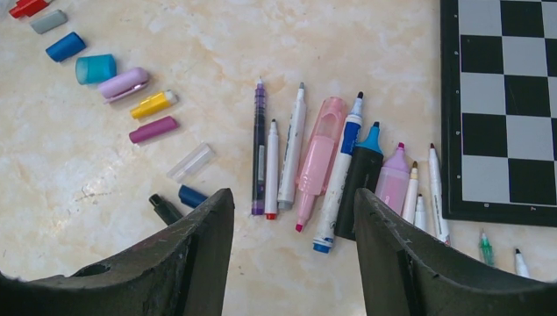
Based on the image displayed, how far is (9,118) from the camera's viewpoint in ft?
1.211

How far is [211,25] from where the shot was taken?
1.199 ft

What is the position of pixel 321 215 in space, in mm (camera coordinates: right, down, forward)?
(35, 46, 305)

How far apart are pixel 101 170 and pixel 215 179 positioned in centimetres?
10.4

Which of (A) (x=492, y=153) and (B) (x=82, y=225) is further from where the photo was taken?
(B) (x=82, y=225)

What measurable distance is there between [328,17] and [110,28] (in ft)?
0.699

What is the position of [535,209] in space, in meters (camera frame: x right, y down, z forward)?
(0.197, 0.040, 0.277)

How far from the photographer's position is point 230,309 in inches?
12.16

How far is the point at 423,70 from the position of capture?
0.332 meters

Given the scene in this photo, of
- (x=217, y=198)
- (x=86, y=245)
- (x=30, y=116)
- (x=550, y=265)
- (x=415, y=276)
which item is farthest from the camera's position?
(x=30, y=116)

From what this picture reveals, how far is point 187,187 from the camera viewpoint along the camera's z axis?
326 mm

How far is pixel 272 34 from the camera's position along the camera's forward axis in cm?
35.6

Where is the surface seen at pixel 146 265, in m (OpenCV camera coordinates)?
(-0.026, 0.021, 0.078)

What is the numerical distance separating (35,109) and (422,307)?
0.399m

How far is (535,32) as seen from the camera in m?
0.305

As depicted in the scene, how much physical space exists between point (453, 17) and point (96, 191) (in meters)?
0.349

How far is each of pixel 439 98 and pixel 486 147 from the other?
0.196ft

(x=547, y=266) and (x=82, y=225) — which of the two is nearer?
(x=547, y=266)

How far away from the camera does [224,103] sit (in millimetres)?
347

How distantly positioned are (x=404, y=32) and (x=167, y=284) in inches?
13.05

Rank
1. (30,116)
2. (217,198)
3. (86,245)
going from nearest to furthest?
(217,198), (86,245), (30,116)

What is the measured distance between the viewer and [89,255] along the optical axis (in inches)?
13.06

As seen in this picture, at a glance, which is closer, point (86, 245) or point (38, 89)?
point (86, 245)
